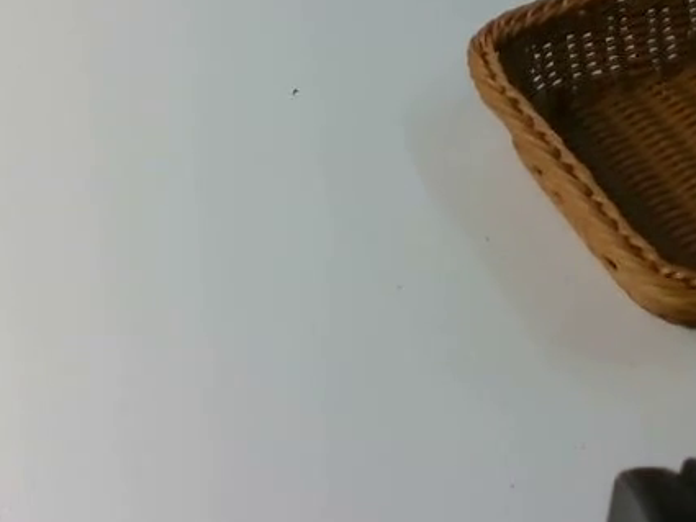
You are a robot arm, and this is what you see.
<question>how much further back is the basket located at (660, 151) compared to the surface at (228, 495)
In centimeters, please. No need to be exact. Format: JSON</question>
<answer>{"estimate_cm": 10}</answer>
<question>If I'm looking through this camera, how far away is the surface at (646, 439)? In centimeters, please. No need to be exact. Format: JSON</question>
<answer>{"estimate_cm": 44}</answer>
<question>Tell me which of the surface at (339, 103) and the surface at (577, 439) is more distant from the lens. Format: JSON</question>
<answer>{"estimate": "surface at (339, 103)"}</answer>
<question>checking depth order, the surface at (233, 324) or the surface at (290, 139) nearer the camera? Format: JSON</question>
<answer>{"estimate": "surface at (233, 324)"}</answer>
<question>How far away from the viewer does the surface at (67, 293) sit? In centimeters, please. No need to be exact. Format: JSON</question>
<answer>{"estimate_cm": 50}</answer>
